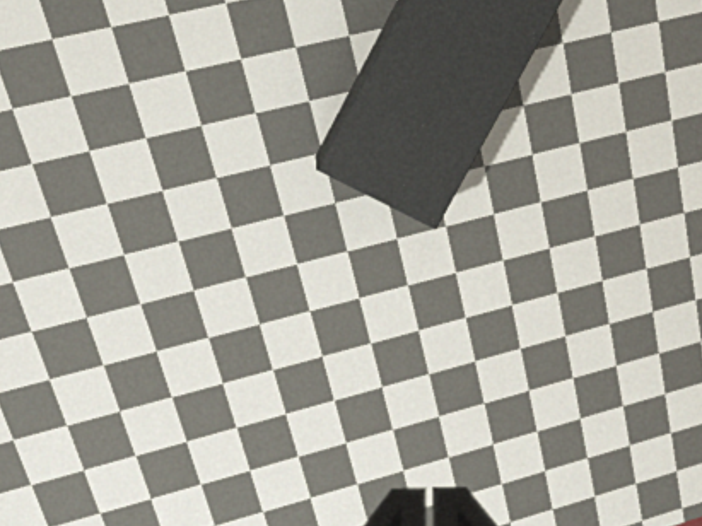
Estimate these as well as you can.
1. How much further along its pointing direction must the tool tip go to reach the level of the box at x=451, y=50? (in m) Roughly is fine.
0.23 metres in the pointing direction.
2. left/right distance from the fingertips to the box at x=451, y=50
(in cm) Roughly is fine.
It's 1 centimetre to the right.
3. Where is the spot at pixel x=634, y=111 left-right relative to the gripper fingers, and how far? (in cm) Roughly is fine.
About 10 centimetres to the right, I think.
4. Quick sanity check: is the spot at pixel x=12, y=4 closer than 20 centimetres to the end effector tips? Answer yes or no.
no
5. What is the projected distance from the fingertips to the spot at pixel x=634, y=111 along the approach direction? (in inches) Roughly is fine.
11 inches from the fingertips.
